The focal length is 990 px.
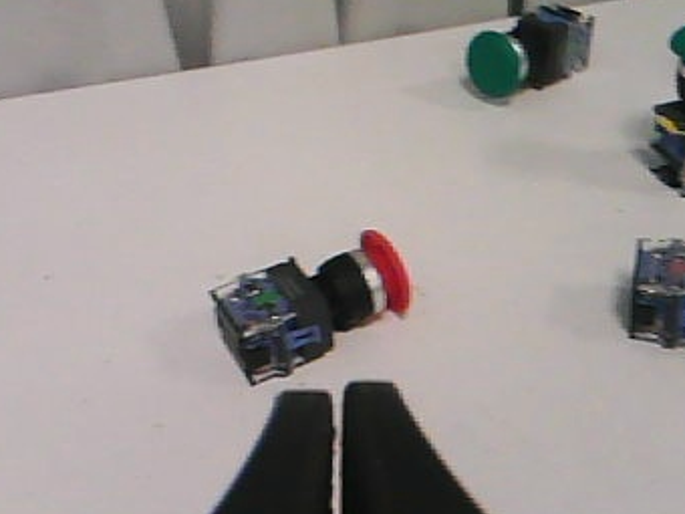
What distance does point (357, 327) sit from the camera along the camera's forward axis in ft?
1.396

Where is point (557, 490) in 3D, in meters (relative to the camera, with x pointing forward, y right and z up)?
(0.350, 0.076, -0.082)

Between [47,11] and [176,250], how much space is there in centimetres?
17.2

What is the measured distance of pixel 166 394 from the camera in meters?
0.407

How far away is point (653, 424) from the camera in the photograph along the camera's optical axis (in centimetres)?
36.9

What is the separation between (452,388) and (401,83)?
260 millimetres

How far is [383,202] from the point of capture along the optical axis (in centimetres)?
50.2

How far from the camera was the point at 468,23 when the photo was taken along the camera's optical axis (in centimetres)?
63.4

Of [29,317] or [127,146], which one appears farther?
[127,146]

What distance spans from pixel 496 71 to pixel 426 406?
0.231 meters

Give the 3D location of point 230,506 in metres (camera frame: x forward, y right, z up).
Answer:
(0.091, -0.010, -0.023)

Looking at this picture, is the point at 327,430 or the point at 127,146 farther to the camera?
the point at 127,146

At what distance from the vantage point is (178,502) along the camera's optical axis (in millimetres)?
363

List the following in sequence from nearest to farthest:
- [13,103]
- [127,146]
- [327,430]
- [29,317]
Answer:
[327,430] → [29,317] → [127,146] → [13,103]

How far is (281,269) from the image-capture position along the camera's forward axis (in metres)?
0.409

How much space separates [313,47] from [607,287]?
270 millimetres

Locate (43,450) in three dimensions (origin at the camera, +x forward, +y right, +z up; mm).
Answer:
(390, -116, -75)

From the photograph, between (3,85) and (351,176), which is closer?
(351,176)

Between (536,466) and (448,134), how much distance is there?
9.39 inches

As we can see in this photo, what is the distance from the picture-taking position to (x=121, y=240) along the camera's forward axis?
19.58 inches

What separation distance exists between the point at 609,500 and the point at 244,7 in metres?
0.364

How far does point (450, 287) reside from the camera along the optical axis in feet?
1.458

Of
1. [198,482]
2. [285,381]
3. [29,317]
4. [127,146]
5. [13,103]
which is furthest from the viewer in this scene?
[13,103]
